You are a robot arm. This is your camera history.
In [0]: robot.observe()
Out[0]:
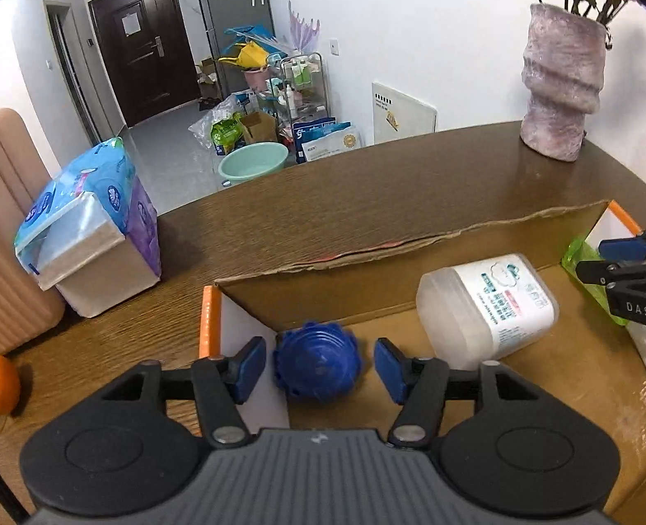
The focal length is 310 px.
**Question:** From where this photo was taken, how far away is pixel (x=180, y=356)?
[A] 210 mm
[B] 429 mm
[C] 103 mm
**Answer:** A

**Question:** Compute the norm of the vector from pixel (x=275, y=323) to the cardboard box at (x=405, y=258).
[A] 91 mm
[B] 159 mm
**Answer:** A

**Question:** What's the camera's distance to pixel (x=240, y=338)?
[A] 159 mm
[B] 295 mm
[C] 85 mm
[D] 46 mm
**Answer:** A

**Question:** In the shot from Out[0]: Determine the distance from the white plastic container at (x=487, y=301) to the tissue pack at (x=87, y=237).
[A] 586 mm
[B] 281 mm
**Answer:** B

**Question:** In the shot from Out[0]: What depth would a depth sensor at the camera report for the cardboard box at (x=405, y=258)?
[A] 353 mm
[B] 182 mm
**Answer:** B

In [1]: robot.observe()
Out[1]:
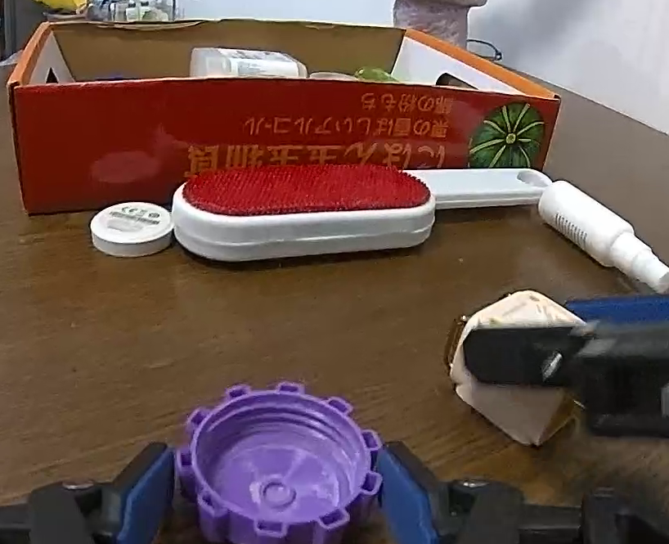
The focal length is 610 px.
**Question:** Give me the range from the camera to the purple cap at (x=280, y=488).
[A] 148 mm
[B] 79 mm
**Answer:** A

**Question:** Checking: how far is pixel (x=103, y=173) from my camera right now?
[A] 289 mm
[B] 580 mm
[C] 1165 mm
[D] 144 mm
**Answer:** A

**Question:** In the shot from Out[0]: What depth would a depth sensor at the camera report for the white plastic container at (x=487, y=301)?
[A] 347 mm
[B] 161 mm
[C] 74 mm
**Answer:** B

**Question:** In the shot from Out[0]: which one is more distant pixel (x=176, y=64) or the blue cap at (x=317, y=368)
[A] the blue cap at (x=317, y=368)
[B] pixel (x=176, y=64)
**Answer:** B

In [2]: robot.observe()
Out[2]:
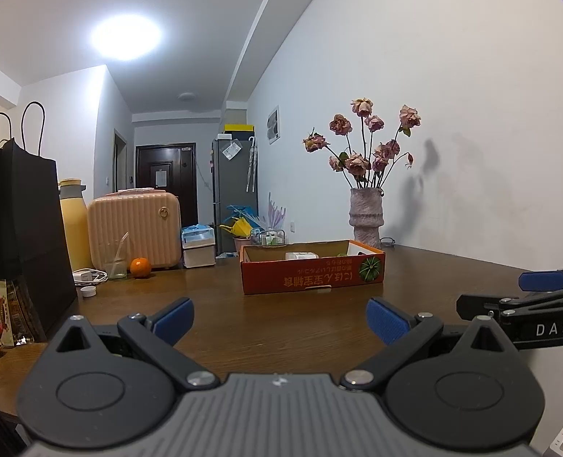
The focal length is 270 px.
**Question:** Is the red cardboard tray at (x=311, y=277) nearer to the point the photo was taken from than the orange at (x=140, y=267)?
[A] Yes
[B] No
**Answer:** A

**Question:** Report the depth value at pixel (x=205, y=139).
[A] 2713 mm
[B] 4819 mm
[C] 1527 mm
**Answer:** B

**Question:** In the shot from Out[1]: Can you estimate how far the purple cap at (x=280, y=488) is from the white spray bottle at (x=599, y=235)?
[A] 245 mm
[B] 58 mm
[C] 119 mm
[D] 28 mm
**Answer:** A

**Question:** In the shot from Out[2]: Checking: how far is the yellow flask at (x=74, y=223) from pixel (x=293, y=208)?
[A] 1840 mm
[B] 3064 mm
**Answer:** A

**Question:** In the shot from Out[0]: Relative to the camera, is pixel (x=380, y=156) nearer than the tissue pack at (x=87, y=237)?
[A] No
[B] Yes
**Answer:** A

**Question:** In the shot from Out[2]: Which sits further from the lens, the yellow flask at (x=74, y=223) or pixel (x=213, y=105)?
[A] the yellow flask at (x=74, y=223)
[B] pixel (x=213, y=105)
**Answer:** B

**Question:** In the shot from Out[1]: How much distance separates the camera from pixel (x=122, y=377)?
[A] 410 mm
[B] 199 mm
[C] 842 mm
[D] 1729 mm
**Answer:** B

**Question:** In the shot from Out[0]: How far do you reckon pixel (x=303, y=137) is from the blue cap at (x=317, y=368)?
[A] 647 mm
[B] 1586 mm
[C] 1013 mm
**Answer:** B

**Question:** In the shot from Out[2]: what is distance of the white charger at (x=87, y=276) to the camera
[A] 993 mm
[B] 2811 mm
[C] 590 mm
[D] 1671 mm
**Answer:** C

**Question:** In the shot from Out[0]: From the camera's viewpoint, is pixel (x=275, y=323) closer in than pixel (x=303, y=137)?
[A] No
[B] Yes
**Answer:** B

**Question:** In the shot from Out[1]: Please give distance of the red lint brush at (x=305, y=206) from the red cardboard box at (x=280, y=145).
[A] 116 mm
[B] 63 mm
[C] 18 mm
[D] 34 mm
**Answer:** B

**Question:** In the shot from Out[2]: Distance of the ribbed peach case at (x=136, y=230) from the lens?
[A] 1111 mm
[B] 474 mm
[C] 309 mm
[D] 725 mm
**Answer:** D

